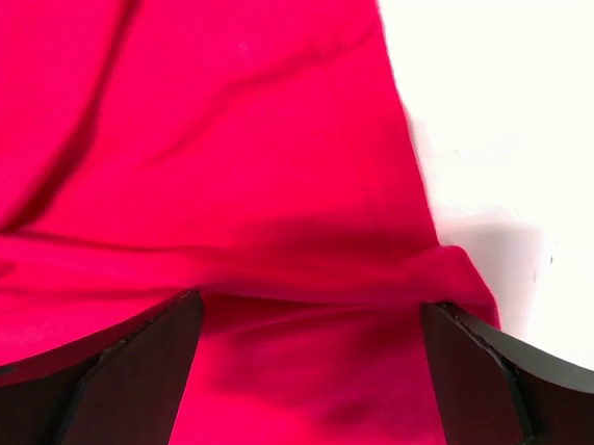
In the direction the fingers point, how far is the red cloth near column 215, row 146 ahead of the jaws? In mm, please. Leave out the unit.
Answer: 39
need to line the fingers up with the red cloth near column 215, row 146, which way, left or right?
Answer: left
